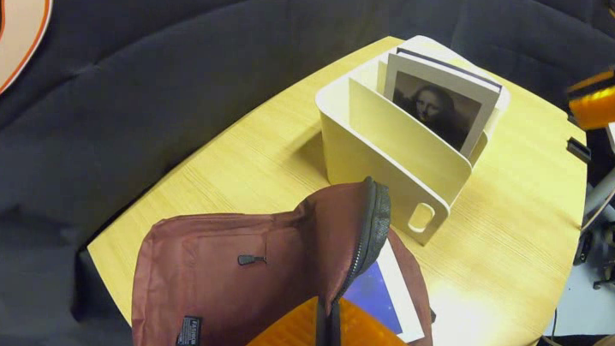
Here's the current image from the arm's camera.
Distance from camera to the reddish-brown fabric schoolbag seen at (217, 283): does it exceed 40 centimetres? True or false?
False

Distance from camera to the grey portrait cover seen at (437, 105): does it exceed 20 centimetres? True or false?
True

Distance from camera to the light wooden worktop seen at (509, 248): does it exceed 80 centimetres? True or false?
False

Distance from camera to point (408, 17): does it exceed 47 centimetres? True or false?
True

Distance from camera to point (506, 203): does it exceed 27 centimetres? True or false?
True

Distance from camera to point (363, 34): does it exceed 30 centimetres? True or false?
True

